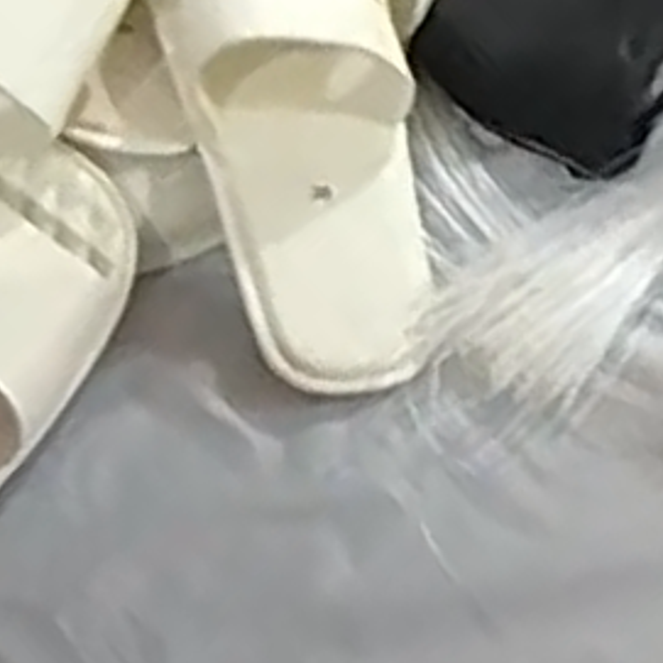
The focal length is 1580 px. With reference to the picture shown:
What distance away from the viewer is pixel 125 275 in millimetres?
713

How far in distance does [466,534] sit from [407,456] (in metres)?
0.046

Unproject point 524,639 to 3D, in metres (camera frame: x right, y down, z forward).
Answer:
(0.078, 0.124, 0.636)

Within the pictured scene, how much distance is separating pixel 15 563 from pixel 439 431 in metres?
0.191

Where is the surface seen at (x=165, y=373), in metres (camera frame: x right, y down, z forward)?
(-0.074, 0.018, 0.697)

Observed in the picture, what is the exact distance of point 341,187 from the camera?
73.8 cm

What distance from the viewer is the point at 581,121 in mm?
799

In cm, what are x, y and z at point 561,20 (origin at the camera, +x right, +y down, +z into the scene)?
(11.6, -15.7, 80.0)

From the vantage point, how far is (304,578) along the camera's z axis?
2.150ft

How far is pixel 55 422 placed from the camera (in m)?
0.688

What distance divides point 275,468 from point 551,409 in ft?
0.413

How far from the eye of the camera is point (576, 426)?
697 mm

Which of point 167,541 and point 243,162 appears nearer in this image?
point 167,541

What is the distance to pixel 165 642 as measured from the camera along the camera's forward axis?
646mm

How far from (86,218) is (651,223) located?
10.35 inches

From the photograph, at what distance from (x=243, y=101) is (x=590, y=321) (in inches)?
7.52

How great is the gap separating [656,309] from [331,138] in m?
0.171

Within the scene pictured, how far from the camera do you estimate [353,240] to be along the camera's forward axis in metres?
0.732

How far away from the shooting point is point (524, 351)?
0.712 m
